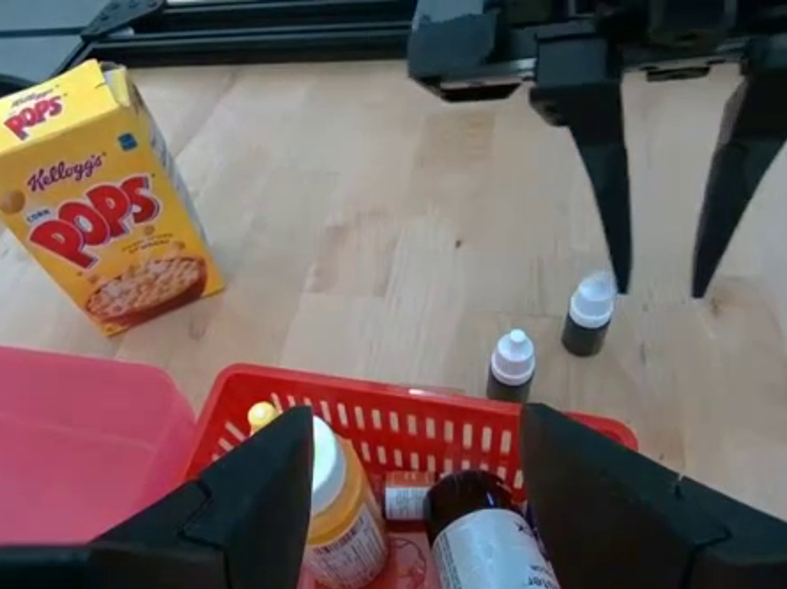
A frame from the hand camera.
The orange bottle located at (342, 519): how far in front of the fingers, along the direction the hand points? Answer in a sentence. The orange bottle located at (342, 519) lies ahead of the gripper tips, along the gripper axis, by 4.0 cm.
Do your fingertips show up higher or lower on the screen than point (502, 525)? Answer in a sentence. The fingertips are higher in the 2D image.
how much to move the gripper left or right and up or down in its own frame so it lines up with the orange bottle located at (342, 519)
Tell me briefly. It's 1.6 cm left and 5.4 cm down.
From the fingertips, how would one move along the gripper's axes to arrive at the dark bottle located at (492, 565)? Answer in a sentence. To land the fingertips on the dark bottle located at (492, 565), translate the gripper 3.0 cm right, 7.2 cm down and 4.1 cm forward.
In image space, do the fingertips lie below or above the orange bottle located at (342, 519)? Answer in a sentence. The fingertips appear above the orange bottle located at (342, 519) in the image.
